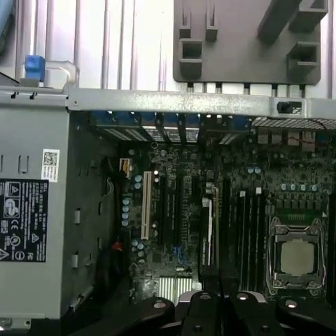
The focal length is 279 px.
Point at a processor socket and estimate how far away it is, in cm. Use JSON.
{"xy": [296, 255], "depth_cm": 35.9}
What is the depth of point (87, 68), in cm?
38.3
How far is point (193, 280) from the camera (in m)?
0.36
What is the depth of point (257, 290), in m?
0.36
